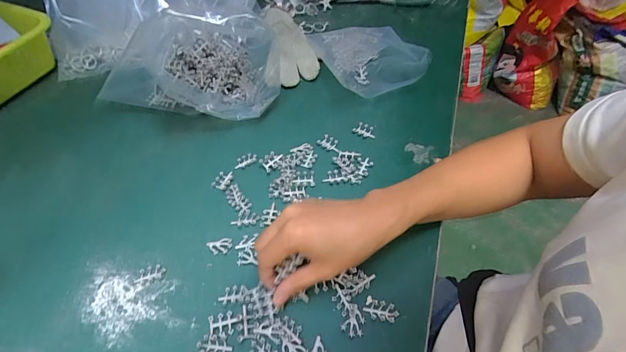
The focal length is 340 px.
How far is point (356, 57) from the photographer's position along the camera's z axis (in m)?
0.532

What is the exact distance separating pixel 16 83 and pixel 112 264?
361 millimetres

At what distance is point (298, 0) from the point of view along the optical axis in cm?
65.8

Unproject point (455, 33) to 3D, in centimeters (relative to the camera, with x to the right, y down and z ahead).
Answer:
(24.3, -24.2, 57.6)

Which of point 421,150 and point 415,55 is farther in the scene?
point 415,55

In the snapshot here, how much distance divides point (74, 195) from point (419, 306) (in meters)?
0.389

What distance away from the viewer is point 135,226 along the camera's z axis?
36.4cm

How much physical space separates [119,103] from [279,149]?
0.236 meters

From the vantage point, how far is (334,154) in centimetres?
41.5

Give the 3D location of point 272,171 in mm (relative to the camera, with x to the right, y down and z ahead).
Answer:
(-48, -5, 400)

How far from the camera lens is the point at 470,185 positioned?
322 millimetres

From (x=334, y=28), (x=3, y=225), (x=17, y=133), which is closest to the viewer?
(x=3, y=225)

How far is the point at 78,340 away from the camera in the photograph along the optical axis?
0.292m

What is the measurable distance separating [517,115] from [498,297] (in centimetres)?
149.2

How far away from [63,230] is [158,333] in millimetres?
167

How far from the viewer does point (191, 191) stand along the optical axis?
1.283 ft

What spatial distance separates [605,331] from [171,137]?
45.0 cm

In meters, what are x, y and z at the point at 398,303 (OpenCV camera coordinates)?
(0.078, 0.115, 0.307)

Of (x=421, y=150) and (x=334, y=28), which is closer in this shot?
(x=421, y=150)

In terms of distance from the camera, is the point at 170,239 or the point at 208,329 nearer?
the point at 208,329

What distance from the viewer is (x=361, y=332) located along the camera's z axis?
287 mm

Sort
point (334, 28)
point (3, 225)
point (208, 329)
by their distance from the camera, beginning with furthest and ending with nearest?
1. point (334, 28)
2. point (3, 225)
3. point (208, 329)

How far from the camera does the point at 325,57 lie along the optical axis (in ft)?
1.771
